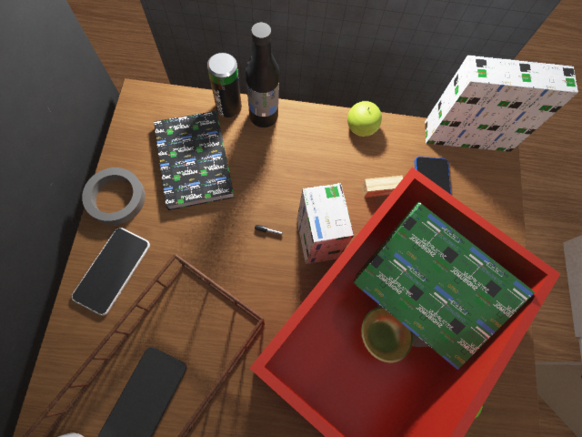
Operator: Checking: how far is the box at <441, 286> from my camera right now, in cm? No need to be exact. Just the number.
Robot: 60
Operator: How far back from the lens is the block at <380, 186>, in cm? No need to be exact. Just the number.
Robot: 77
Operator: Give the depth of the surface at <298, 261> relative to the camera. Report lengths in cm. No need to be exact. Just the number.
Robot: 75
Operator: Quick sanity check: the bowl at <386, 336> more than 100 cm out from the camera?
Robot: Nope
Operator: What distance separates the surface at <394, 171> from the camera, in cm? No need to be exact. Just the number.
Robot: 82
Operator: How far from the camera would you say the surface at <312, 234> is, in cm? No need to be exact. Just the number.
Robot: 61
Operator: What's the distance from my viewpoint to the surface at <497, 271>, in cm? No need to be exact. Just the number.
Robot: 58
